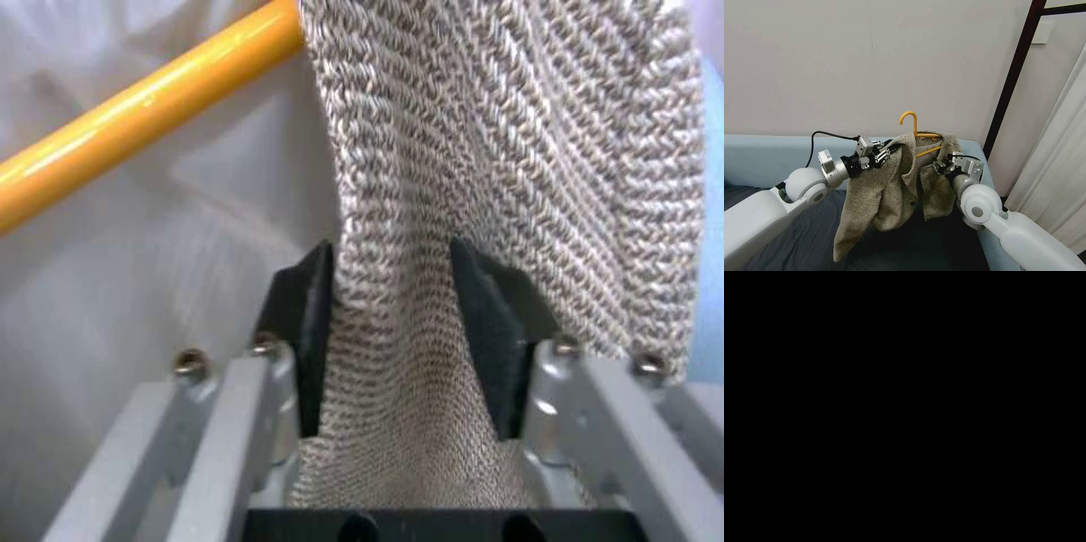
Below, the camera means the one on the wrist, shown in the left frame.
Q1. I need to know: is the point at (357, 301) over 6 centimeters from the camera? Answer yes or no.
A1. yes

